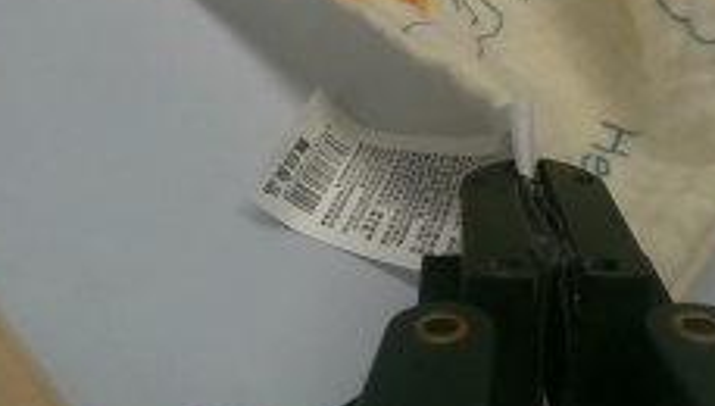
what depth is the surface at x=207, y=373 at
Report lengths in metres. 0.146 metres
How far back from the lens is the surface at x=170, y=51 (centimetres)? 18.8 centimetres
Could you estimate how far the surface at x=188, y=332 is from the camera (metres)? 0.151 metres
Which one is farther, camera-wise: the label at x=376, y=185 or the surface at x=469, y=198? the label at x=376, y=185
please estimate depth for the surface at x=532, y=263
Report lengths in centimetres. 7.7 centimetres
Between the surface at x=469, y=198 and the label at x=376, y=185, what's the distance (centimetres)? 5.5 centimetres
